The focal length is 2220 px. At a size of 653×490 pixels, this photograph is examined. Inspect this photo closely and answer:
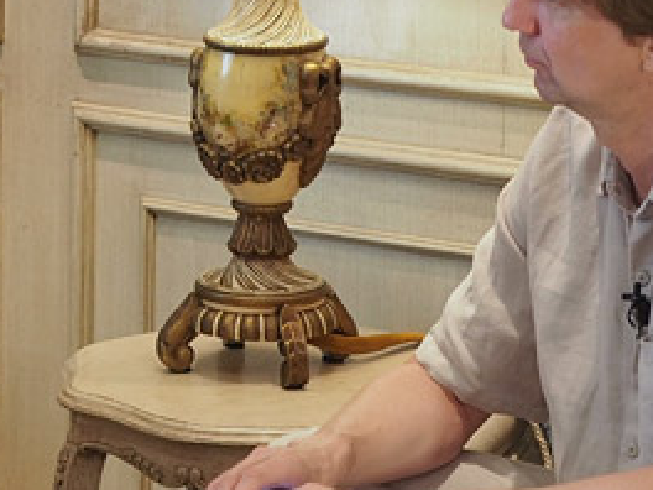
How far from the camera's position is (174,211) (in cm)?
329

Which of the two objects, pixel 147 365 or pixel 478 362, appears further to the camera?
pixel 147 365

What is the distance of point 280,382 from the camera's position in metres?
2.73

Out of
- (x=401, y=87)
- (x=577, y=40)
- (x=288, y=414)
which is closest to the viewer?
(x=577, y=40)

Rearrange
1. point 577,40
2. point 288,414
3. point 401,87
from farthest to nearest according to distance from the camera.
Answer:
point 401,87 > point 288,414 > point 577,40

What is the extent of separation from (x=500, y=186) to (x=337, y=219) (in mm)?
258

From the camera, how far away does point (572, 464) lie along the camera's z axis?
90.7 inches

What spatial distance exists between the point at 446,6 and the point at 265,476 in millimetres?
1056

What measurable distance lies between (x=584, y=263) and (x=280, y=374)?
0.58 meters

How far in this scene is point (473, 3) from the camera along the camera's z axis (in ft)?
10.0

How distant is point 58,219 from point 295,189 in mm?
745

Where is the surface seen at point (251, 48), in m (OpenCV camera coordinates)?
(-0.09, -0.23, 2.66)

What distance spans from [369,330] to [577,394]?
36.5 inches

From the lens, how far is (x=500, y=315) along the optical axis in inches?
93.2

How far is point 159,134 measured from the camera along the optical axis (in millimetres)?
3276

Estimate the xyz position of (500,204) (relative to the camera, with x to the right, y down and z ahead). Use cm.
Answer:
(18, -4, 238)

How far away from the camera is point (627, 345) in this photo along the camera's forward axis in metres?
2.25

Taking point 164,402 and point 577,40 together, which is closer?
point 577,40

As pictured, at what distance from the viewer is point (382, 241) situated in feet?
10.3

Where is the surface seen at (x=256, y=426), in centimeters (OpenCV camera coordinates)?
(-8, 21, 257)

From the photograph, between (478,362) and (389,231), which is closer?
(478,362)

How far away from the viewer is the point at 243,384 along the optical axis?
2727mm

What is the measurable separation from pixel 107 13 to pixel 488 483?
122 cm
